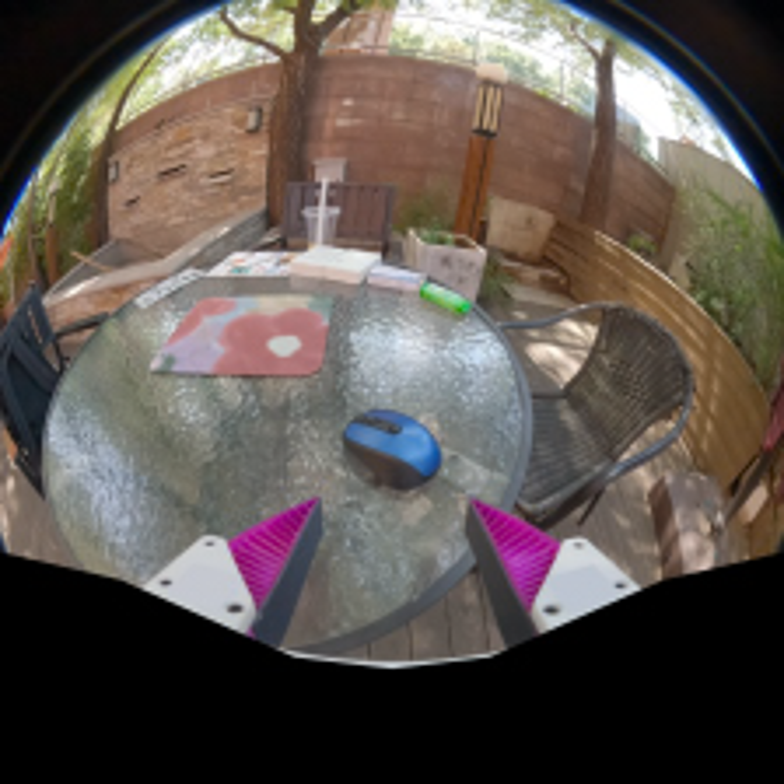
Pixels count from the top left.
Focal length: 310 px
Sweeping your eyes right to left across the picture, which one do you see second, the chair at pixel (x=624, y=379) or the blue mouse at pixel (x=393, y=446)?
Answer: the blue mouse
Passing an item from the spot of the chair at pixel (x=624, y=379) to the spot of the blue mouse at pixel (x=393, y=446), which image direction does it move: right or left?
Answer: left
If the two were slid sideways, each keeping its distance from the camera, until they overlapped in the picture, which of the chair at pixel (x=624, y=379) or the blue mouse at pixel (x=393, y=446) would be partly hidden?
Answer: the chair
